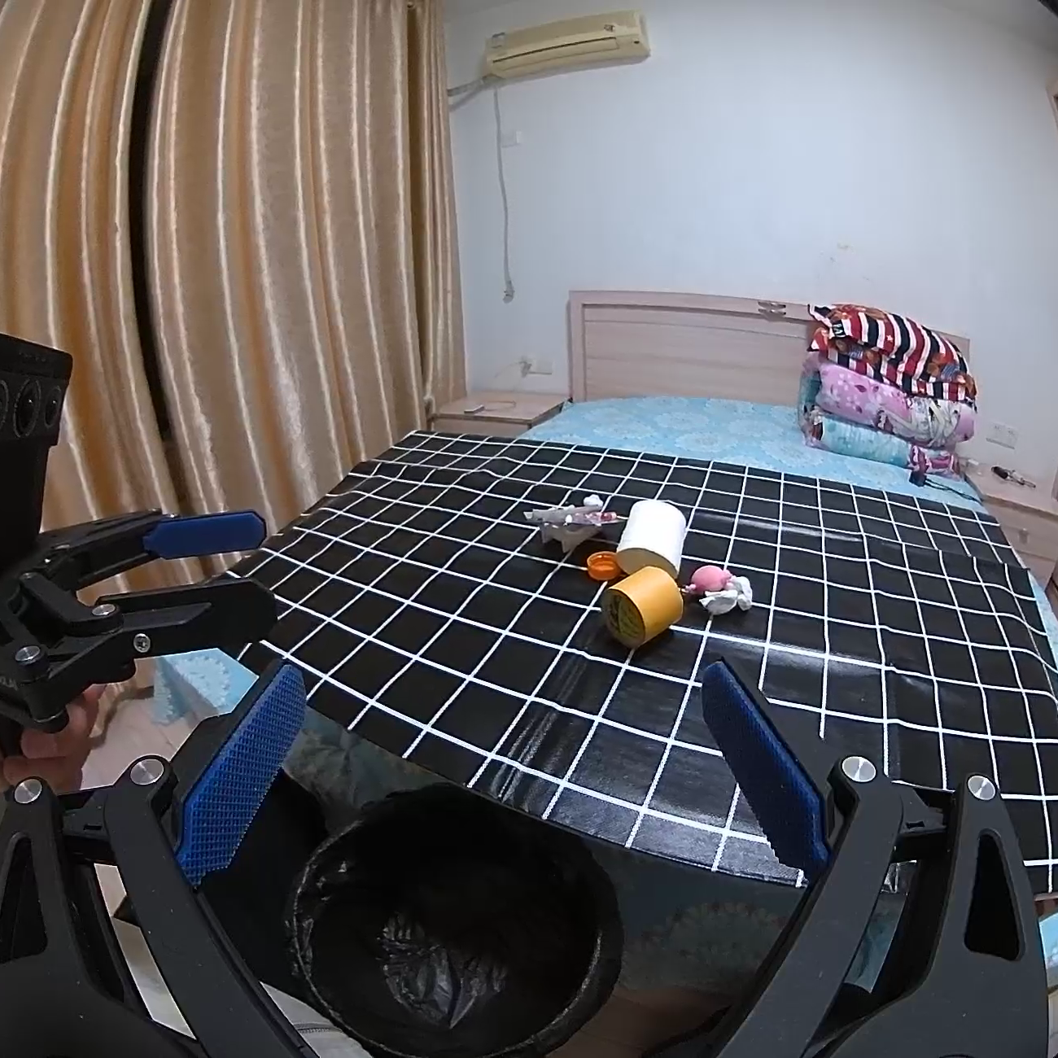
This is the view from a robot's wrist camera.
### Estimate the tape roll located at 645,604's real width, not how big it looks in the image.
Options: 2.3 inches | 4.7 inches | 1.1 inches | 9.6 inches
2.3 inches

### Find the distance between the tape roll located at 645,604 and the camera.
Options: 6.4 inches | 12.9 inches | 26.0 inches
12.9 inches

### I'd like the distance from the camera to the black checked cloth located at 442,633.
Options: 7.7 inches | 2.0 inches | 4.0 inches | 15.1 inches
15.1 inches

### From the black checked cloth located at 442,633, how far is the tape roll located at 645,604?
Options: 0.7 inches | 6.2 inches | 3.0 inches | 1.4 inches
6.2 inches

